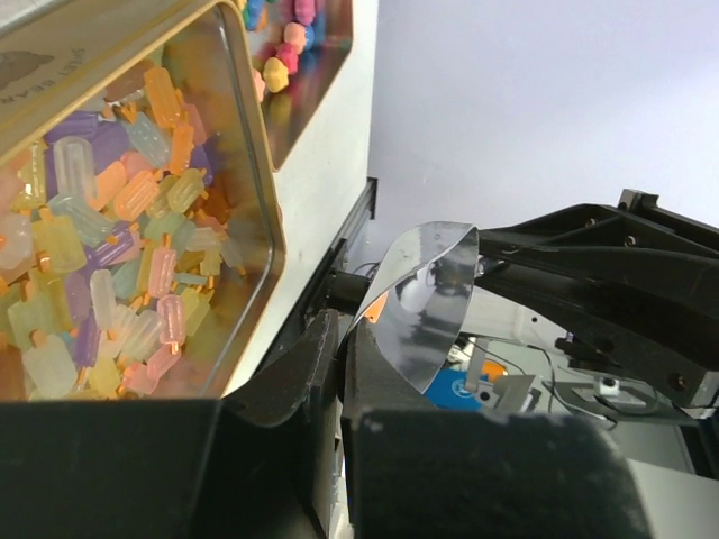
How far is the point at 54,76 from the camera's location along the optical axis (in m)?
0.135

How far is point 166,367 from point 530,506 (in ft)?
0.897

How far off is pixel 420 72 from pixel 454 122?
10.4cm

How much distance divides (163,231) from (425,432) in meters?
0.240

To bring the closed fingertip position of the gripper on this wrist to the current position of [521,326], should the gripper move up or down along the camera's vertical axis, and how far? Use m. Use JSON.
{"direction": "down", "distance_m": 0.046}

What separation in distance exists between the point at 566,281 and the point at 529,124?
600mm

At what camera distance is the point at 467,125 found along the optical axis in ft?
2.523

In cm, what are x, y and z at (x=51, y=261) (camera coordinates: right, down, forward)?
(-12.1, -0.5, 17.3)

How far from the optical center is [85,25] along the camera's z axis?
159 millimetres

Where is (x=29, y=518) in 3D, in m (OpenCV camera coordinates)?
(-0.021, 0.016, 0.028)

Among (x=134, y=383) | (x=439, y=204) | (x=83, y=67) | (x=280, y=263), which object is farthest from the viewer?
(x=439, y=204)

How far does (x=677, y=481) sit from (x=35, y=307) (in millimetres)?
2672

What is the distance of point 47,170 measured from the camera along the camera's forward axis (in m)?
0.165

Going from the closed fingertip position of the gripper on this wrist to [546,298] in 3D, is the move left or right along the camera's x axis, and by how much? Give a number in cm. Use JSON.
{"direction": "right", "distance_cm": 10.1}

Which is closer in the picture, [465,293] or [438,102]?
[465,293]

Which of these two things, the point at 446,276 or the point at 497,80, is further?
the point at 497,80

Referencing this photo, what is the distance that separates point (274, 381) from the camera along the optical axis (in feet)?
0.287

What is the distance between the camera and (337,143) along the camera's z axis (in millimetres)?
587

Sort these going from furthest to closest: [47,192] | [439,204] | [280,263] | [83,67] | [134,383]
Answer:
[439,204] > [280,263] > [134,383] > [47,192] > [83,67]

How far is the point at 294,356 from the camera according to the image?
103 mm

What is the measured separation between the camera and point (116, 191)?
0.203 meters

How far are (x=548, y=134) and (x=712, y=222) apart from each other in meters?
0.330

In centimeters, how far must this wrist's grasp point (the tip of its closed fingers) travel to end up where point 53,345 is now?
12.4

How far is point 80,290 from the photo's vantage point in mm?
192

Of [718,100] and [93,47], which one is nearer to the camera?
[93,47]

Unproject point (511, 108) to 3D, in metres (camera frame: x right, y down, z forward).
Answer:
(0.258, -0.277, 0.733)

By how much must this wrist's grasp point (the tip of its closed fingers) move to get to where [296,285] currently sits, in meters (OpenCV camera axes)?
(-0.069, -0.003, 0.389)
